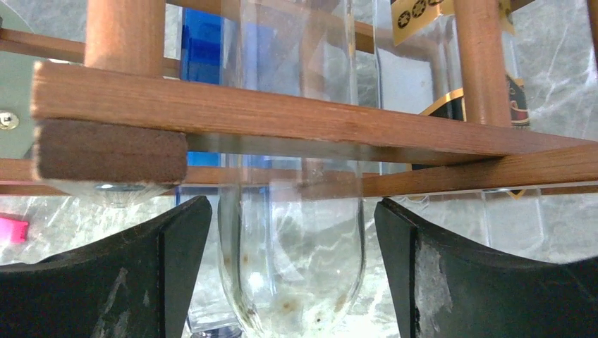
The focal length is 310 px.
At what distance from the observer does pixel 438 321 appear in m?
0.080

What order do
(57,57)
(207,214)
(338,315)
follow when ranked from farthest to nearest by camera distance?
(57,57) > (207,214) > (338,315)

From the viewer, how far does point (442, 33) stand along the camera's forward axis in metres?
0.152

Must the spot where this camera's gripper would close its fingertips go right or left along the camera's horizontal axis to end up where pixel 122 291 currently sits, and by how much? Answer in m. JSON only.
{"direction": "left", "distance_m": 0.042}

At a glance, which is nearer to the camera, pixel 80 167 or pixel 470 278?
pixel 80 167

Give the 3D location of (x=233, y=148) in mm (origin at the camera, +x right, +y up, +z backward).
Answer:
(-16, 4, -67)

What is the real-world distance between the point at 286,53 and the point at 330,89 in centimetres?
1.9

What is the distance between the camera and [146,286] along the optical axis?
0.091 metres

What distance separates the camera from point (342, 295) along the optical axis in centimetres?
10.8

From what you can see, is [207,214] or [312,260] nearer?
[312,260]

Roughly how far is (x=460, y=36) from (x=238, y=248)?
104 millimetres

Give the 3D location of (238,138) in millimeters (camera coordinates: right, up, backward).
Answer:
(-13, 6, -58)

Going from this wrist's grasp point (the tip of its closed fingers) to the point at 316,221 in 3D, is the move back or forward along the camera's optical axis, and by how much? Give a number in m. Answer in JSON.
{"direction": "back", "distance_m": 0.046}

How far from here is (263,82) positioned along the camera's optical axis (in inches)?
4.00

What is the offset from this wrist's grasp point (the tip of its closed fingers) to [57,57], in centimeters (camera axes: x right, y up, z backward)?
(-17.3, 9.8, -7.0)

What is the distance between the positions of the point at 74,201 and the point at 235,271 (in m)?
0.352

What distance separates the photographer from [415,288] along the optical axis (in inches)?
3.83

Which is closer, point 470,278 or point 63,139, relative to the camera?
point 63,139

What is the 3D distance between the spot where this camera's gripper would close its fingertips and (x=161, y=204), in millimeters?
224

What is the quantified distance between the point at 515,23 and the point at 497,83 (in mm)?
203

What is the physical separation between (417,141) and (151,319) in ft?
0.311

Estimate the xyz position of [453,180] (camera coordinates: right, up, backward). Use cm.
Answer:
(4.9, -0.4, -10.0)

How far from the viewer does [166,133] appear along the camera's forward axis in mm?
51

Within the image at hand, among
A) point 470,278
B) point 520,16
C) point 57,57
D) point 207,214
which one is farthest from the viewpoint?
point 520,16

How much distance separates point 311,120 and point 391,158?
33 mm

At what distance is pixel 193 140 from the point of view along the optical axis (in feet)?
0.190

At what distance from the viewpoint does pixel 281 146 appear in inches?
2.66
